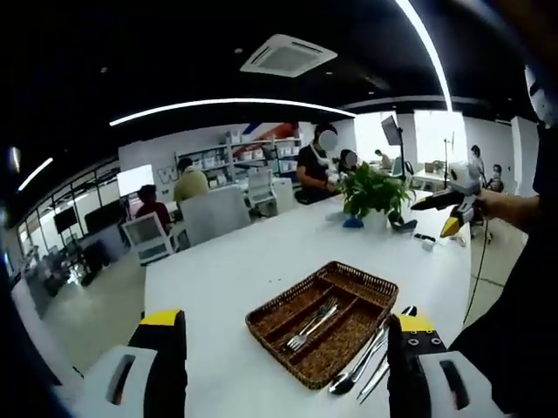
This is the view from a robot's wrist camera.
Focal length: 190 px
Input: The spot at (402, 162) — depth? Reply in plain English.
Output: I'd say 182.8 cm.
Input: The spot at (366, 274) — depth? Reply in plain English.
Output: I'd say 51.0 cm.
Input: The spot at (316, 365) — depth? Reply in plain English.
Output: I'd say 30.7 cm.
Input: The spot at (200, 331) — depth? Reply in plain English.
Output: I'd say 41.2 cm.
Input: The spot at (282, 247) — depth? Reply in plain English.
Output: I'd say 84.0 cm.
